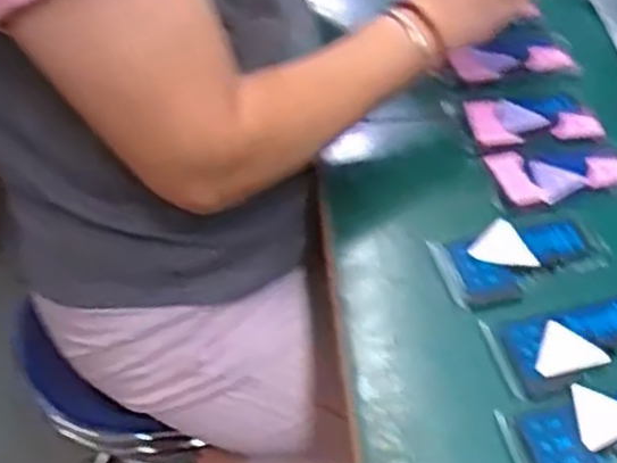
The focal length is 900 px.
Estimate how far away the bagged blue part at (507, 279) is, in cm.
67.6
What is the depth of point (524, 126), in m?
0.778
